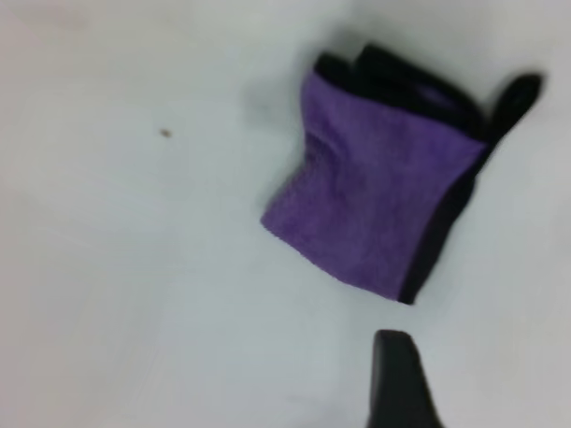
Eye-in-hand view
### For this image, determine the depth of the surface at 219,174.
A: 595 mm
B: 336 mm
B: 336 mm

### Could you estimate how far the rag at pixel 384,197 is from the camera?
A: 649 mm
B: 1264 mm
C: 333 mm
C: 333 mm

### Let me know the depth of the surface at 46,337.
A: 378 mm
B: 826 mm
C: 173 mm
D: 1807 mm
A: 378 mm

### Range to the surface at 352,135?
A: 190 mm
B: 323 mm
B: 323 mm

### At what distance from the camera does the surface at 228,284 appear?
A: 653 mm
B: 1165 mm
C: 366 mm
D: 205 mm
C: 366 mm

### Please report the distance between the lens and the surface at 518,139.
A: 188 mm
B: 331 mm
B: 331 mm

